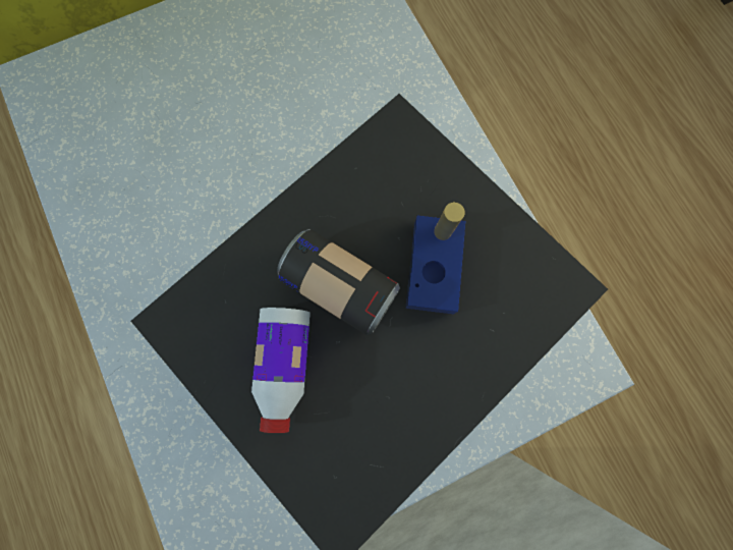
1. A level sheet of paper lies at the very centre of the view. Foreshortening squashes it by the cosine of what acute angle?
12°
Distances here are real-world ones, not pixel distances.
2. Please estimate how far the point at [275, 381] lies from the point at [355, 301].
113 mm
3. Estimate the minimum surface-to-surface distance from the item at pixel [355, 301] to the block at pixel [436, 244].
11 mm
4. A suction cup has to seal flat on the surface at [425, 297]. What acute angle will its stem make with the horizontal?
90°
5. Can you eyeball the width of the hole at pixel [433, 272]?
26 mm
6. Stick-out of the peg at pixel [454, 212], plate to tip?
65 mm
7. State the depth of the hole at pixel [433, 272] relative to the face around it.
9 mm
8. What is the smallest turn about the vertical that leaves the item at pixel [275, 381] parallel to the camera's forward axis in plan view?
2°
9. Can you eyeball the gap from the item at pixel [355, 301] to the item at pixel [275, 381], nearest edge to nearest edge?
12 mm
